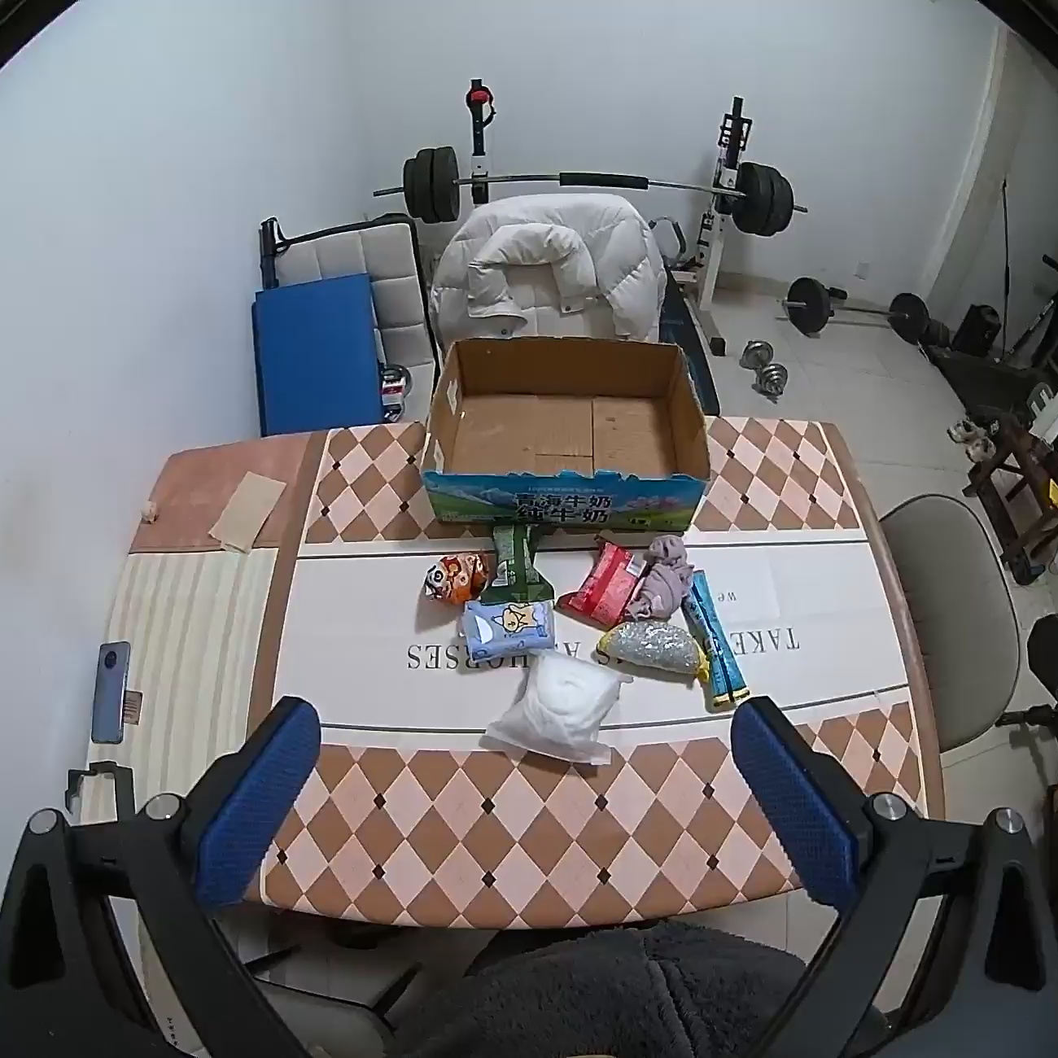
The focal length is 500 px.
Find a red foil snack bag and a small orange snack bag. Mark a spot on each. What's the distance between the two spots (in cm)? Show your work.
Red foil snack bag: pixel (602, 588), depth ≈ 55.3 cm
Small orange snack bag: pixel (457, 576), depth ≈ 55.3 cm
Offset in the image plane ≈ 16.2 cm
Depth offset = 55.3 - 55.3 = 0.0 cm
Straight-line distance = sqrt(offset in the image plane^2 + depth offset^2) = sqrt(16.2^2 + 0.0^2) = 16.2 cm
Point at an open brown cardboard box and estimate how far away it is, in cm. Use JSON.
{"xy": [566, 424], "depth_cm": 70.8}
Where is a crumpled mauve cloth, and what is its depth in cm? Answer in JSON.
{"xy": [663, 583], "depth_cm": 54.5}
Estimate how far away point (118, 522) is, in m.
0.597
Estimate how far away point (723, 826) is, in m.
0.439
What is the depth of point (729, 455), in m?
0.683
